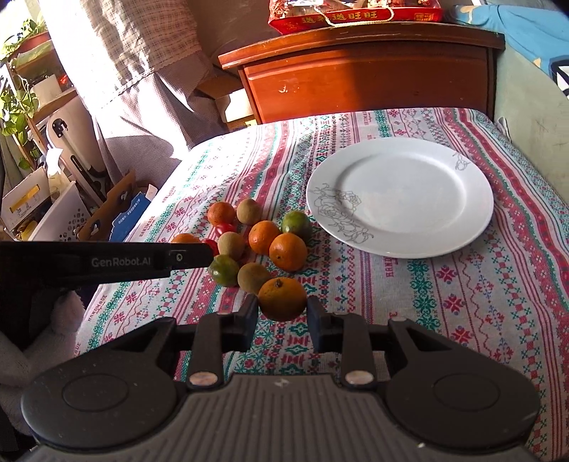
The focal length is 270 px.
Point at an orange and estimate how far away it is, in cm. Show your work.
Location: (287, 252)
Edges: (271, 244), (305, 259)
Apparent size = √((305 − 271)² + (259 − 244)²) = 37 px
Actual size ≈ 3.2 cm
Distance from the camera = focal length × actual size / apparent size = 270 × 3.2 / 37 = 23.4 cm
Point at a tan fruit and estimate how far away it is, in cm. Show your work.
Location: (253, 275)
Edges: (242, 289), (262, 265)
Apparent size = √((262 − 242)² + (289 − 265)²) = 31 px
Actual size ≈ 2.6 cm
Distance from the camera = focal length × actual size / apparent size = 270 × 2.6 / 31 = 22.6 cm
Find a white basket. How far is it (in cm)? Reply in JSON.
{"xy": [68, 214], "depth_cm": 55.9}
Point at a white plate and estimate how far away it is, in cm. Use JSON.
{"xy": [398, 198], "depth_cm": 25.3}
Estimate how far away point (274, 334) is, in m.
0.192
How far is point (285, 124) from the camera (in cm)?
42.9
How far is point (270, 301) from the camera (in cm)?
13.7
